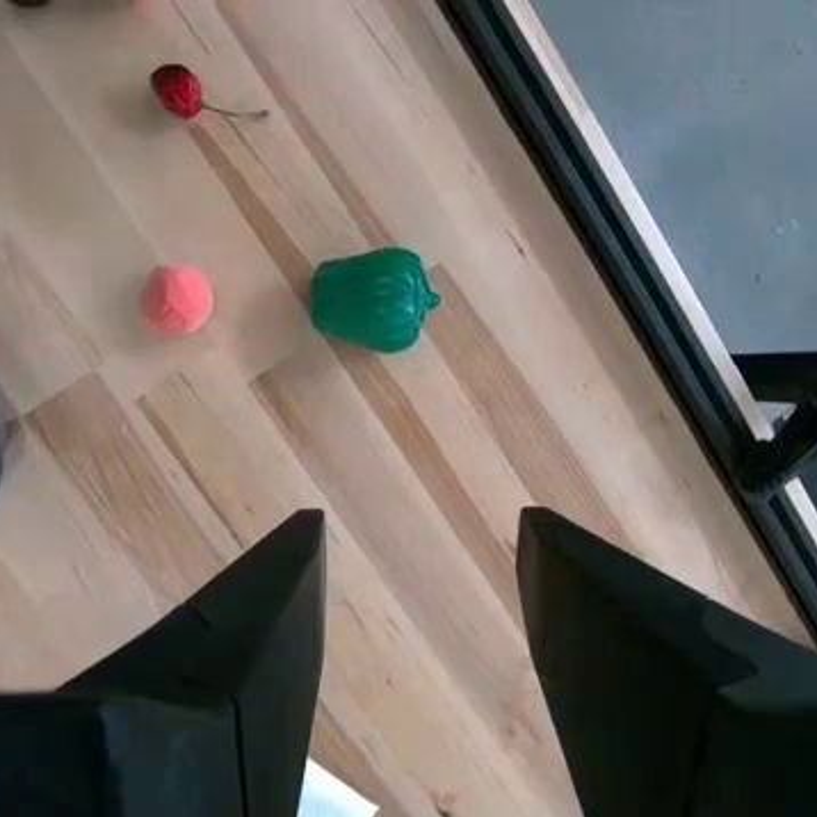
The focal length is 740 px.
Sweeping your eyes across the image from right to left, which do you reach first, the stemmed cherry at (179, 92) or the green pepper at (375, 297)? the green pepper
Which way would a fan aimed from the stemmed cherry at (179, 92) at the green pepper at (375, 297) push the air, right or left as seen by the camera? right
